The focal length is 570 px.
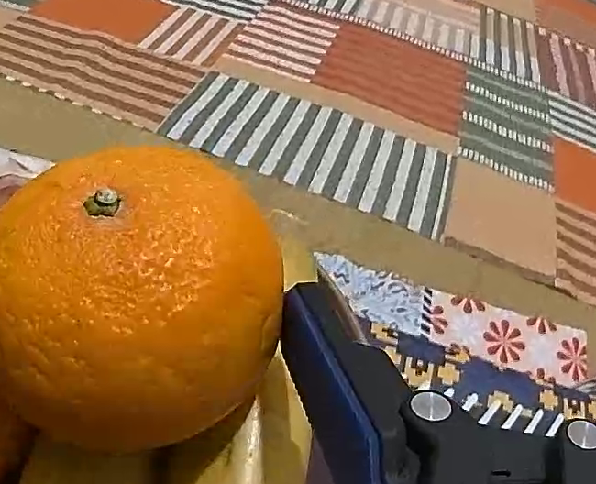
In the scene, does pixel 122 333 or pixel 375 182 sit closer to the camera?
pixel 122 333

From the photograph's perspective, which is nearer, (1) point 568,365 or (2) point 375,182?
(1) point 568,365

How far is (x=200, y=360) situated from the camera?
0.315 ft

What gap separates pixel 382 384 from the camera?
0.294 feet

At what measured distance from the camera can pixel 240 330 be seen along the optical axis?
10.1 centimetres

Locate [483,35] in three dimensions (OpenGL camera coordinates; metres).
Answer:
(0.296, 0.290, -0.788)

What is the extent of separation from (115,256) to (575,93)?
805 mm

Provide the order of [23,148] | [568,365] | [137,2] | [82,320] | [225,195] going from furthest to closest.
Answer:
[137,2], [23,148], [568,365], [225,195], [82,320]

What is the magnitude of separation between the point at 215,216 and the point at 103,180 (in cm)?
2.4

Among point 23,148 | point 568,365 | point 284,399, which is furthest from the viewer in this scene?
point 23,148

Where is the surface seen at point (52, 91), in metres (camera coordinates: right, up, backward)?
(-0.258, 0.160, -0.547)

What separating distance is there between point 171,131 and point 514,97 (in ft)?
1.469

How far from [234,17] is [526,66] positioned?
430mm

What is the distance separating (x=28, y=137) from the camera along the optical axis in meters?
0.496

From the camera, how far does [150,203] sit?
102 millimetres

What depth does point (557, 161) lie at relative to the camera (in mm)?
619

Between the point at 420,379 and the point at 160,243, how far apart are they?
0.136 metres

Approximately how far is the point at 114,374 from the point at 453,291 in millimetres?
419

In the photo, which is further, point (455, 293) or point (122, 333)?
point (455, 293)

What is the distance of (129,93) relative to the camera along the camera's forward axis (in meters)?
0.565

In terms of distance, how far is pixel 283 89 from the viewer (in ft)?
2.006

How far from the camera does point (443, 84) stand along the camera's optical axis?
0.675 m

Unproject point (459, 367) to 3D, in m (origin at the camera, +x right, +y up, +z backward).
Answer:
(0.064, -0.048, -0.210)
